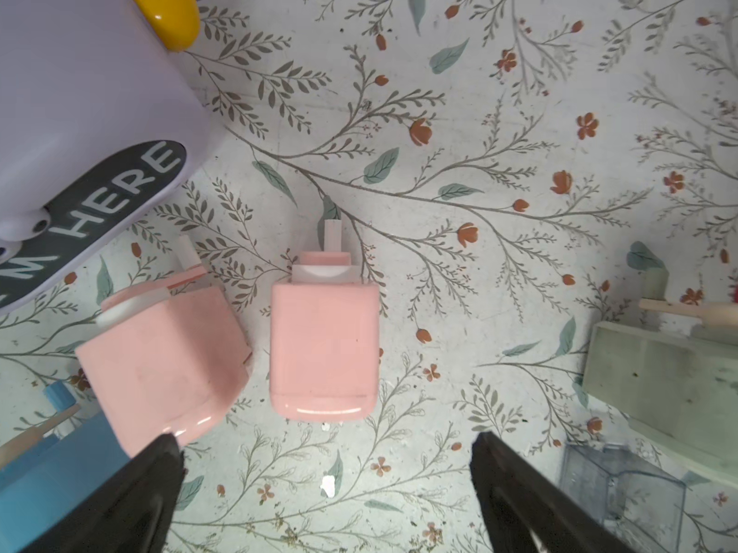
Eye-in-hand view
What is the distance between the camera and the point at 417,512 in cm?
Looks like 23.1 centimeters.
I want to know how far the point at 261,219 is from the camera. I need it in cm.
That's 20.4 centimeters.
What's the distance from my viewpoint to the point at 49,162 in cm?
It's about 10.7 centimeters away.
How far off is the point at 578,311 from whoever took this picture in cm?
Its depth is about 23.2 centimeters.
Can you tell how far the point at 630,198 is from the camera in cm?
About 23.0 centimeters from the camera.
